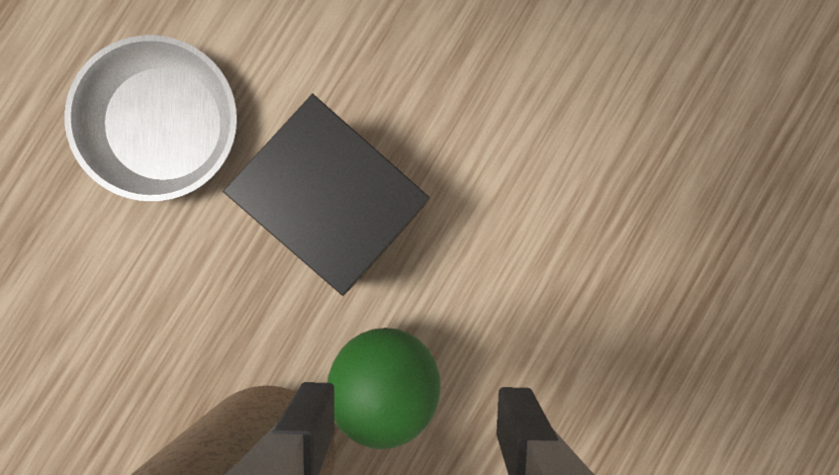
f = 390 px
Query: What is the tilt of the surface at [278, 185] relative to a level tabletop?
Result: Around 0°.
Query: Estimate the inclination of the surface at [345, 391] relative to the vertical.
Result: Around 52°.
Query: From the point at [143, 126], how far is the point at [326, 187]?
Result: Around 12 centimeters.
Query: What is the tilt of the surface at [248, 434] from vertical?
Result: Around 2°.
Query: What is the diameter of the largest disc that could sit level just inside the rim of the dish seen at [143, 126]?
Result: Around 8 centimeters.
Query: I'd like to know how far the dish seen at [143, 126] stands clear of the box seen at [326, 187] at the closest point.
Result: Around 2 centimeters.
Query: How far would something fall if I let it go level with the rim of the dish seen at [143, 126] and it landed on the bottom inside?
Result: Around 1 centimeter.
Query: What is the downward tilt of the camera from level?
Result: Around 87°.
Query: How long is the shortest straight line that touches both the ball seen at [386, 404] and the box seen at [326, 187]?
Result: Around 2 centimeters.
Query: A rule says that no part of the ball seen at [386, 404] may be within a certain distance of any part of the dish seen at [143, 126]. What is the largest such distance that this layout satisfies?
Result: Around 11 centimeters.
